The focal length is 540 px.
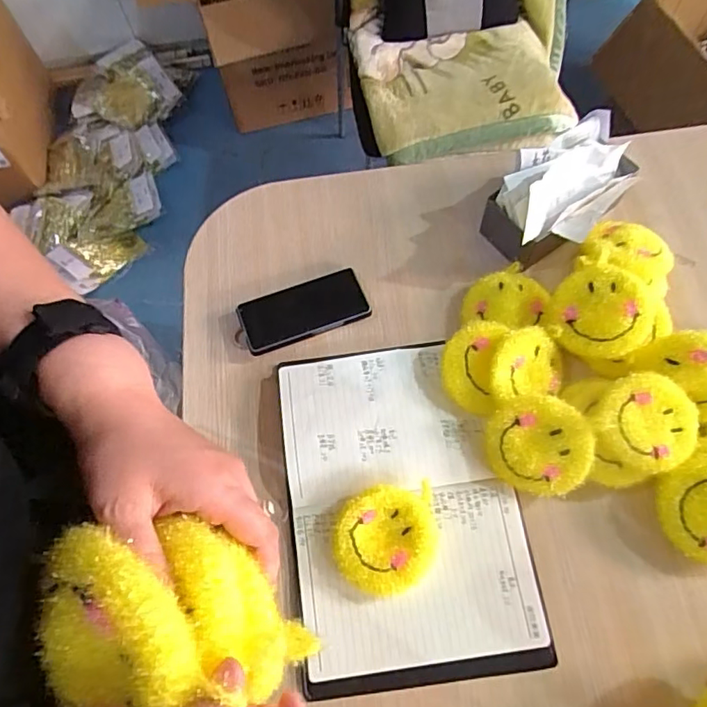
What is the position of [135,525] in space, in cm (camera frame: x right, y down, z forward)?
(-10.7, 8.5, 26.6)

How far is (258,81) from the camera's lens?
161.5 centimetres

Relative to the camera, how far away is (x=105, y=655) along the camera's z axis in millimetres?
244

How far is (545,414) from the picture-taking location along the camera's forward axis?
1.898 feet

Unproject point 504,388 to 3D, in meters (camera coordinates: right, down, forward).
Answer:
(0.170, 0.039, 0.607)

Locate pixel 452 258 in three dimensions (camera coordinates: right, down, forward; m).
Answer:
(0.137, -0.132, 0.744)

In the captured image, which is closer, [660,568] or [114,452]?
[114,452]

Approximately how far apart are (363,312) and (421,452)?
19.5 cm

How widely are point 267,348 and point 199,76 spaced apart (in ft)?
4.799

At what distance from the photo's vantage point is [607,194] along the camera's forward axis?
0.663 m

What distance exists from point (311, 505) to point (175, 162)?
141.1 centimetres

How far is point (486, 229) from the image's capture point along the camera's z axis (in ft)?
2.473

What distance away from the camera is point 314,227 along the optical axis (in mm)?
780

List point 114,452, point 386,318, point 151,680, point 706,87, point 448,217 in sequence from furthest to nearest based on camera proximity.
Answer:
point 706,87
point 448,217
point 386,318
point 114,452
point 151,680

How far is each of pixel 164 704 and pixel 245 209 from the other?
0.667 metres

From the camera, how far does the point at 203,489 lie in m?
0.278

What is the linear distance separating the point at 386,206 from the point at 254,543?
23.30 inches

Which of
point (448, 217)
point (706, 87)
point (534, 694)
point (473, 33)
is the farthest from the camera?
point (706, 87)

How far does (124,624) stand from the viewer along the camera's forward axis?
0.755ft

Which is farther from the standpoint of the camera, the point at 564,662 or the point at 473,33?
the point at 473,33

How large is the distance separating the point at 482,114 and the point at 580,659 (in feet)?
3.423

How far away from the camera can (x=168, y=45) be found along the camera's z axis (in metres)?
1.829

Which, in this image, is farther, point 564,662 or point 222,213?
point 222,213
